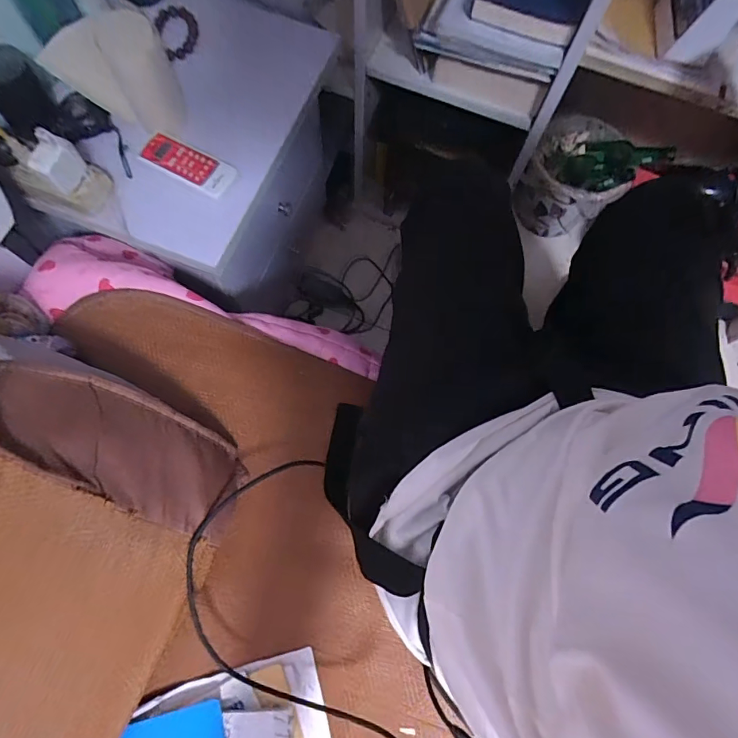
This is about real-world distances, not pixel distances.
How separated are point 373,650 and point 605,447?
1.219 feet

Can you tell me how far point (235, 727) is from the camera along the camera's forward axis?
0.462 meters

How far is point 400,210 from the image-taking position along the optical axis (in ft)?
3.792

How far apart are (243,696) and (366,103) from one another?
0.938 m

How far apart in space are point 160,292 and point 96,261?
9.8 centimetres

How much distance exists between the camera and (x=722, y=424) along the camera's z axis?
19.7 cm

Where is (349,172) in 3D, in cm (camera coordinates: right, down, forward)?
(-4.7, -47.6, 110.4)

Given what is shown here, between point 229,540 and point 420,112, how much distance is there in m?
0.778

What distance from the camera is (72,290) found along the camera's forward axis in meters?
0.576

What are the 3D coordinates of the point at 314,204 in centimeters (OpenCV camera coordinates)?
(-12.6, -38.3, 106.3)

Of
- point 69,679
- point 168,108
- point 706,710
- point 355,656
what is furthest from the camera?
point 168,108

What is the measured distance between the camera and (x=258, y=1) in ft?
2.728

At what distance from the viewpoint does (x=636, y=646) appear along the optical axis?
0.133m

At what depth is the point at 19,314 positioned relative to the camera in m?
0.531

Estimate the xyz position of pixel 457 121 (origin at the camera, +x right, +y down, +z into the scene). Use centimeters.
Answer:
(15.8, -44.1, 81.5)

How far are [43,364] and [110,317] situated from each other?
0.457 feet

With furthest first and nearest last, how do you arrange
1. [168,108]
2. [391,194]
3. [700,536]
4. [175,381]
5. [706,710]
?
1. [391,194]
2. [168,108]
3. [175,381]
4. [700,536]
5. [706,710]

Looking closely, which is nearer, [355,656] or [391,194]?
[355,656]

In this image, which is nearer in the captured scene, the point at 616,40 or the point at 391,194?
the point at 616,40

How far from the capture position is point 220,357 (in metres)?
0.571

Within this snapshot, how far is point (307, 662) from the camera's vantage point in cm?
49.2

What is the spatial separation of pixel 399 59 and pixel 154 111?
430mm

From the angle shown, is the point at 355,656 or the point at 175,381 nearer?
the point at 355,656
